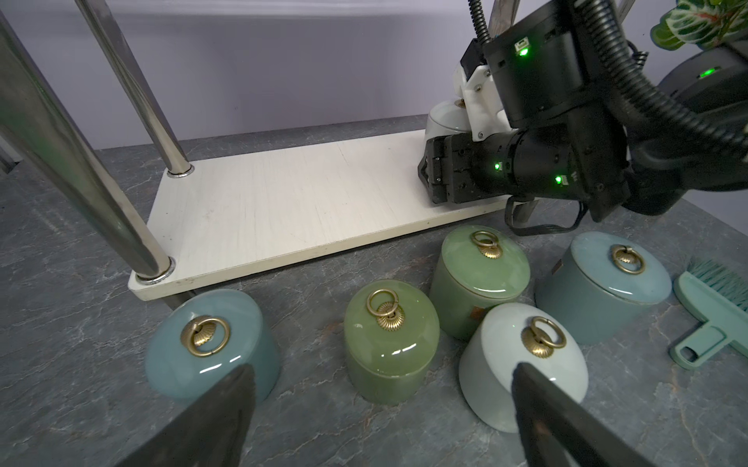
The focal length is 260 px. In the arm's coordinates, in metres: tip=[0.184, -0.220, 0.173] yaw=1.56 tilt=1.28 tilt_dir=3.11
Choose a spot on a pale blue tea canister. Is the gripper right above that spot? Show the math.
Pale blue tea canister: at (214, 334)
Spot straight below the gripper: (362, 458)
Error right in the image ≈ -0.108 m
Error up in the image ≈ 0.051 m
Image right, in the arm's axes = (cos(yaw), sin(yaw)) = (cos(1.56), sin(1.56)) = (0.011, 1.000)
Image up, in the arm's axes = (-sin(yaw), cos(yaw)) = (-1.000, 0.011)
Move = error right × image right + error up × image up = -0.108 × (0.011, 1.000) + 0.051 × (-1.000, 0.011) = (-0.052, -0.107) m
Goal = tip + move = (0.184, -0.220) + (-0.052, -0.107) = (0.132, -0.327) m
Distance to move = √((-0.052)² + (-0.107)²) = 0.119 m
Lined up (within 0.02 m)? 0.119 ≥ 0.02, so no
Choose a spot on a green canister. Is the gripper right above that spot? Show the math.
Green canister: at (390, 325)
Spot straight below the gripper: (362, 458)
Error right in the image ≈ 0.015 m
Error up in the image ≈ 0.059 m
Image right, in the arm's axes = (cos(yaw), sin(yaw)) = (cos(1.56), sin(1.56)) = (0.011, 1.000)
Image up, in the arm's axes = (-sin(yaw), cos(yaw)) = (-1.000, 0.011)
Move = error right × image right + error up × image up = 0.015 × (0.011, 1.000) + 0.059 × (-1.000, 0.011) = (-0.059, 0.016) m
Goal = tip + move = (0.184, -0.220) + (-0.059, 0.016) = (0.125, -0.204) m
Distance to move = √((-0.059)² + 0.016²) = 0.061 m
Lined up (within 0.02 m)? 0.061 ≥ 0.02, so no
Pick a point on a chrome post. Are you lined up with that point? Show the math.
Chrome post: at (138, 96)
Spot straight below the gripper: (362, 458)
Error right in the image ≈ -0.251 m
Error up in the image ≈ 0.256 m
Image right, in the arm's axes = (cos(yaw), sin(yaw)) = (cos(1.56), sin(1.56)) = (0.011, 1.000)
Image up, in the arm's axes = (-sin(yaw), cos(yaw)) = (-1.000, 0.011)
Move = error right × image right + error up × image up = -0.251 × (0.011, 1.000) + 0.256 × (-1.000, 0.011) = (-0.259, -0.248) m
Goal = tip + move = (0.184, -0.220) + (-0.259, -0.248) = (-0.075, -0.468) m
Distance to move = √((-0.259)² + (-0.248)²) = 0.359 m
Lined up (within 0.02 m)? 0.359 ≥ 0.02, so no
